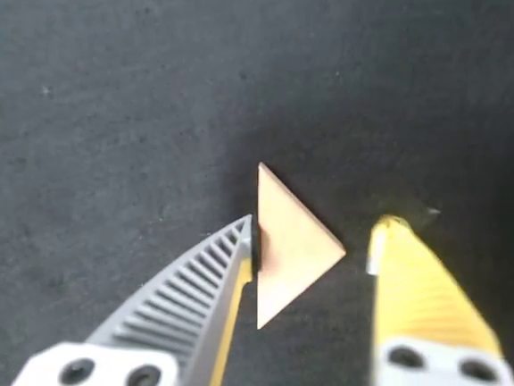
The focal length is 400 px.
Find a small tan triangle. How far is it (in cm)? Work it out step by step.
Location: (287, 248)
Edges: (261, 245), (343, 246)
Size in the image = sqrt((343 - 261)**2 + (246 - 245)**2) = 82 px
Physical size ~ 2.3 cm
Depth = focal length * physical size / size in the image = 400 * 2.3 / 82 = 11.2 cm
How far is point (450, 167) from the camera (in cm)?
10.4
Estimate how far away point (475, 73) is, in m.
0.10
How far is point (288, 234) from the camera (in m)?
0.11
